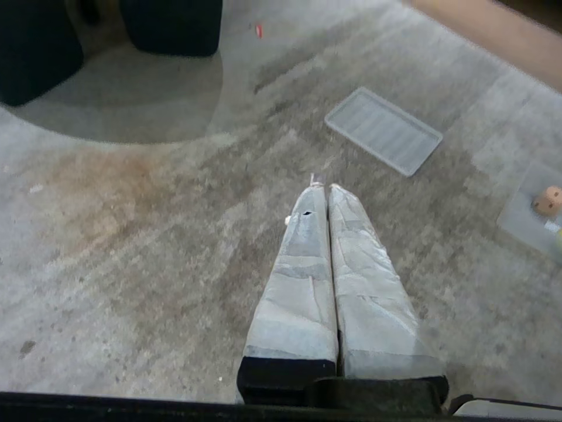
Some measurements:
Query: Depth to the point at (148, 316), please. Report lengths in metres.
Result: 0.698 metres
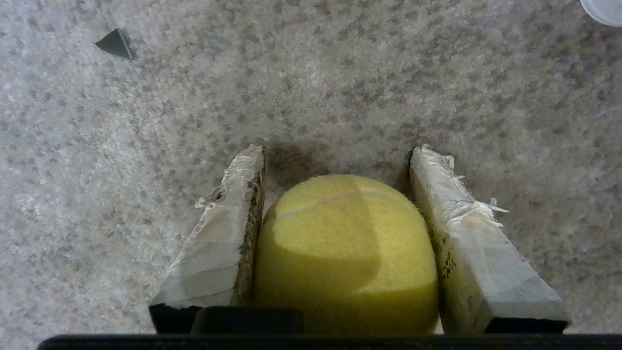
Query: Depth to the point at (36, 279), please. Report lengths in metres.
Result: 0.169 metres
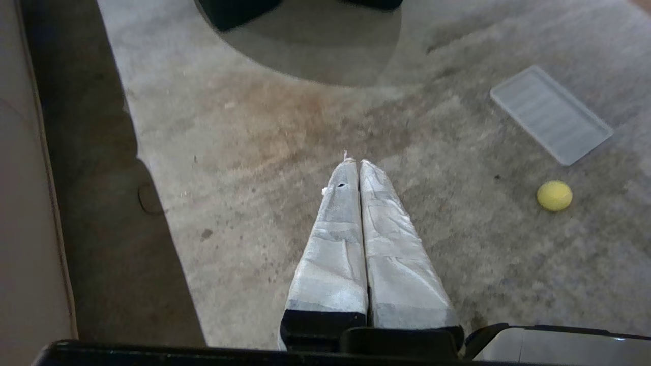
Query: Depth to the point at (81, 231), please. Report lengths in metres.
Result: 0.704 metres
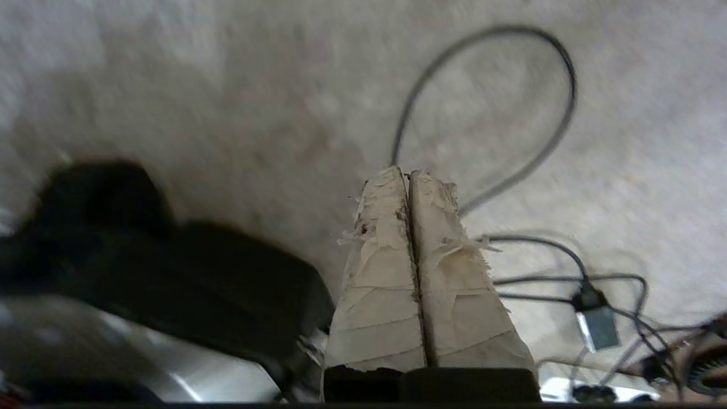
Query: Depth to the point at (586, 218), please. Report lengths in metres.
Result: 0.513 metres
